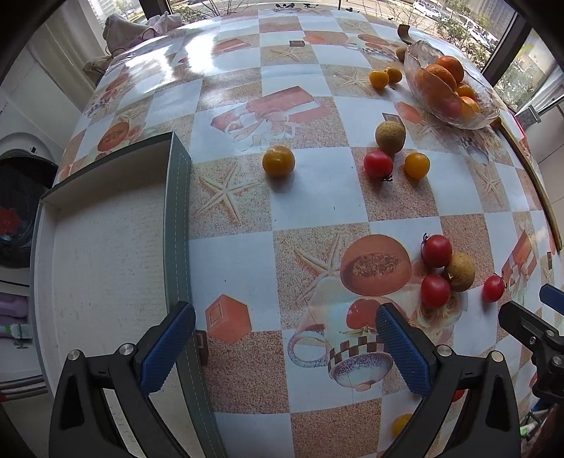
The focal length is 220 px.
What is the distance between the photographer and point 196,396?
0.310 ft

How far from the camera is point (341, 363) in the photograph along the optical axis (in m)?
0.123

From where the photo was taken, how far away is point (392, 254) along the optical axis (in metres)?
0.137

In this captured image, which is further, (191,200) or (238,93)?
(238,93)

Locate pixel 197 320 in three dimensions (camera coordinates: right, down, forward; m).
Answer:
(-0.058, 0.054, 0.131)

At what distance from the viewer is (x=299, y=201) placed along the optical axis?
0.484 ft

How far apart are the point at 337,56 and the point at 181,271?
0.933ft

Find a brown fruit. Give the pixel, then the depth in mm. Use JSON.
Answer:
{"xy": [459, 271], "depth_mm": 111}

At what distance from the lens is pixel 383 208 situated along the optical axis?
14.5 centimetres

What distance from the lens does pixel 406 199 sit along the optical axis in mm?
146

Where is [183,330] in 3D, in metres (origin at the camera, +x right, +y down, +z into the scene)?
(-0.050, 0.045, 0.093)

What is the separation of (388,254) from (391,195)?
0.046 m

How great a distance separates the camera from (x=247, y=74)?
18.3 cm

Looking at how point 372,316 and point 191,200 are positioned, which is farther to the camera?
point 191,200

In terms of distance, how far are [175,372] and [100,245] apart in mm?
125

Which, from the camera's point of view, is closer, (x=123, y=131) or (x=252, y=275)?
(x=252, y=275)

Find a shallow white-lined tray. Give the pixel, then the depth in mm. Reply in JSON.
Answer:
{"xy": [105, 267], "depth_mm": 137}

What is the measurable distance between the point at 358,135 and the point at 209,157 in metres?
0.125

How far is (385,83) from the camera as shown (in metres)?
0.165
